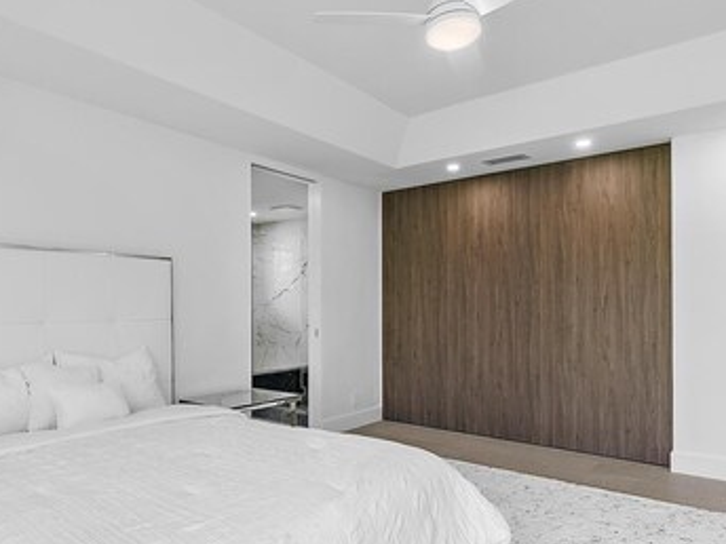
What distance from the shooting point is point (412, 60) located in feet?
12.5

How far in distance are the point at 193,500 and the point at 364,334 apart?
415cm

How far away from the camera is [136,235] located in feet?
11.3

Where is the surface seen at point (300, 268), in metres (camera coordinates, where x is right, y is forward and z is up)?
(-0.82, 6.67, 0.02)

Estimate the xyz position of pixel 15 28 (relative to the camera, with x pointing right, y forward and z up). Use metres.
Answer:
(-1.58, 2.34, 1.09)

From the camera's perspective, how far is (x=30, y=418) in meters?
2.43

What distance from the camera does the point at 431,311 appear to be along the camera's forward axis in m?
5.65

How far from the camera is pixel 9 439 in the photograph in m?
2.14

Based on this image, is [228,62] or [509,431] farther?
[509,431]

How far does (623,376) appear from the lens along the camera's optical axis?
468cm

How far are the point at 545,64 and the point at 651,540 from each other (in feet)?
9.78

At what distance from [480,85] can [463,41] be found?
1782mm

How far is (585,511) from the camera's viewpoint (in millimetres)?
3399

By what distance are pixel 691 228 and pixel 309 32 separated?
10.4 ft

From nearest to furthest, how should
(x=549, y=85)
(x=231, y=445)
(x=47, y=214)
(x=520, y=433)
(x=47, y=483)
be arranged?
(x=47, y=483)
(x=231, y=445)
(x=47, y=214)
(x=549, y=85)
(x=520, y=433)

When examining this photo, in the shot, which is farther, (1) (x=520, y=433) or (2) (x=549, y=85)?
(1) (x=520, y=433)

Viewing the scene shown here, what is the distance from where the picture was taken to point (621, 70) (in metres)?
4.00

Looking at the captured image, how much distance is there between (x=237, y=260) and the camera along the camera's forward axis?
4202mm

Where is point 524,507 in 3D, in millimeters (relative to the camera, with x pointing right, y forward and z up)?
(952, 3420, -1454)

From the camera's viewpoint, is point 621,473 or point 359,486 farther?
point 621,473

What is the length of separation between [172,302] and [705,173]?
13.0 ft

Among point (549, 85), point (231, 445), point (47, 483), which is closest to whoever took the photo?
point (47, 483)

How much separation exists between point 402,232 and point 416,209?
28 cm
